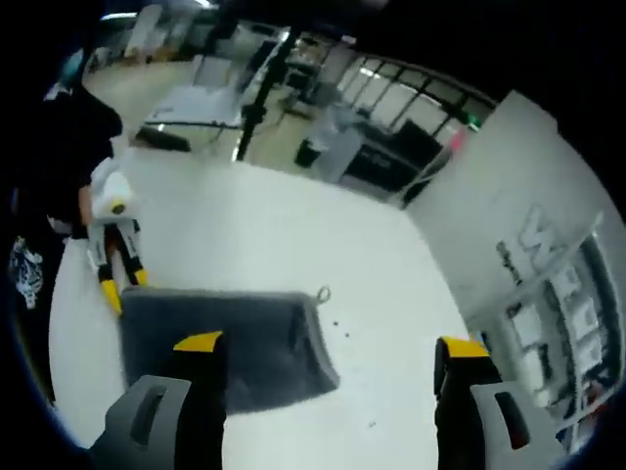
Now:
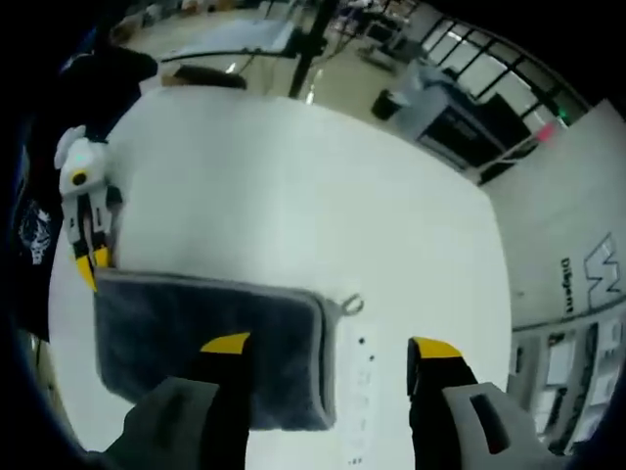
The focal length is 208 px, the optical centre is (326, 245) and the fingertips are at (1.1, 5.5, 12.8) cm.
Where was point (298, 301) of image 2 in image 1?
[289, 298]
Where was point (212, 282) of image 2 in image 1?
[215, 292]
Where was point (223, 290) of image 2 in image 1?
[226, 298]
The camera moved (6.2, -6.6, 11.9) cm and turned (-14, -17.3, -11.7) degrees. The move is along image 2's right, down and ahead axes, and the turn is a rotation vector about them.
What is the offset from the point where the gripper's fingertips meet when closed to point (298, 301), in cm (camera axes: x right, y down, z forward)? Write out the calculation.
Match in image 1: (289, 298)
Lens distortion: small
Without the rotation = (289, 298) rotated by (14, 17.3, 11.7) degrees = (348, 244)
Shift in y = 244 - 301 = -57 px
Pixels from centre = 244 - 245 = -1 px
Depth = (focal length * move down - pixels from centre * move ahead) / shift = (208 * (-6.6) - (-1) * 11.9) / (-57) = (-1372.8 - (-11.9)) / (-57) = -1360.9 / (-57) = 23.9 cm
Right of the camera ≈ -3.3 cm
Down from the camera ≈ 6.6 cm
Offset = (right, down, depth) - fingertips = (-3.3, 6.6, 23.9) - (1.1, 5.5, 12.8) = (-4.4, 1.1, 11.1) cm
Would closing now pinch that exact spot? no
